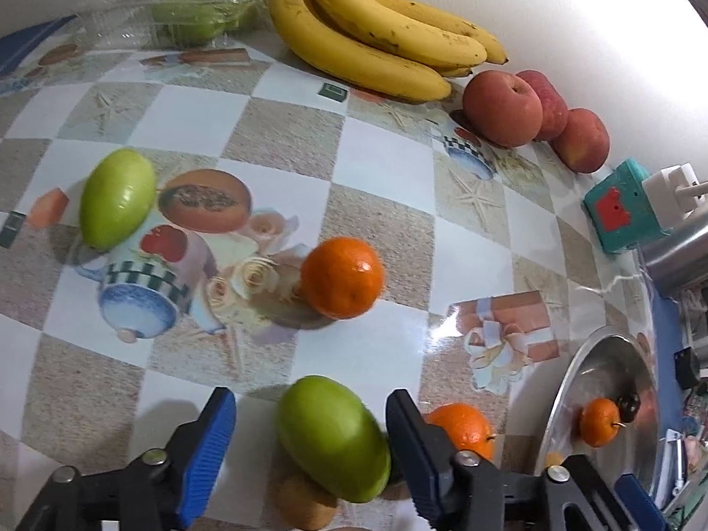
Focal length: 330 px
From the image, the width of the small orange at column 342, row 277 is estimated at 3.6 centimetres.
The 3D distance between the small orange at column 342, row 277 and the green fruit at column 335, row 440 comes to 6.3 centimetres.
Between the green fruit at column 335, row 440 and the small orange at column 342, row 277, the nearer to the camera turns out to be the green fruit.
